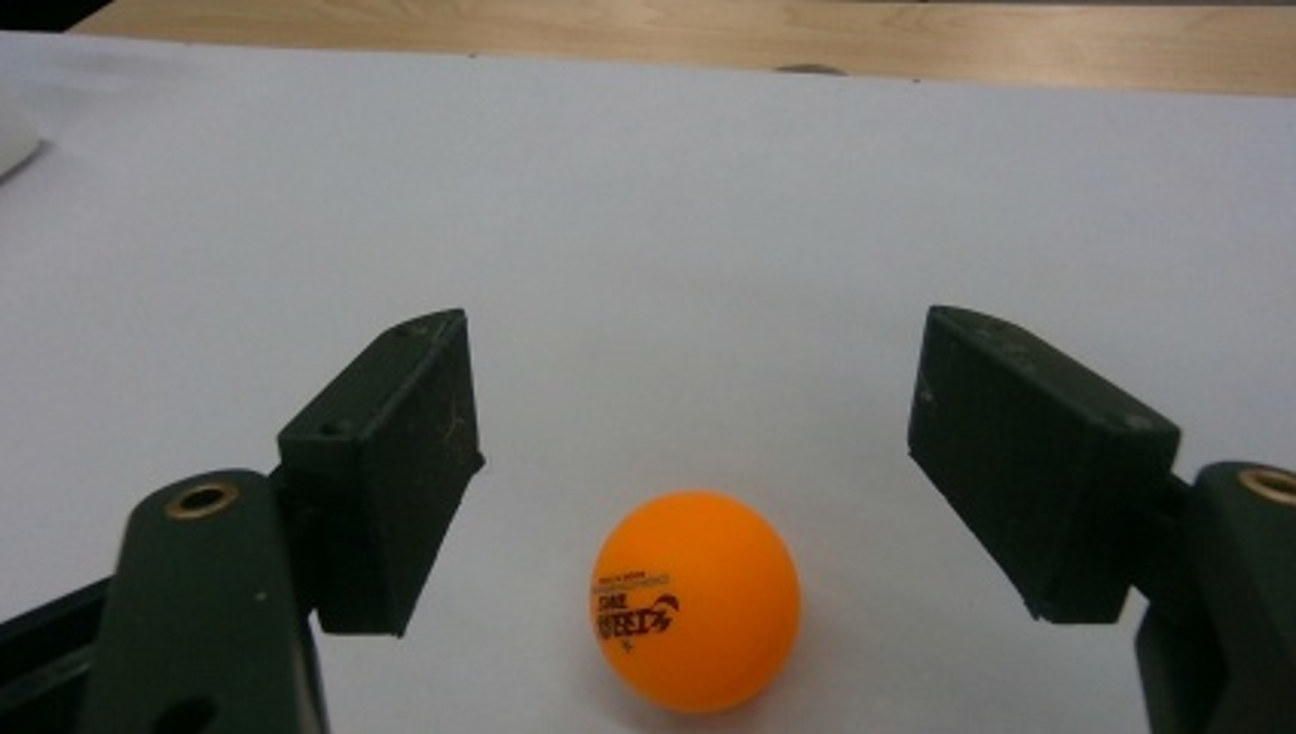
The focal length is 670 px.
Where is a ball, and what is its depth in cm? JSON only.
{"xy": [695, 588], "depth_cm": 11.1}
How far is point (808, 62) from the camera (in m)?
0.31
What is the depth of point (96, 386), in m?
0.22
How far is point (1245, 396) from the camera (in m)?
0.15
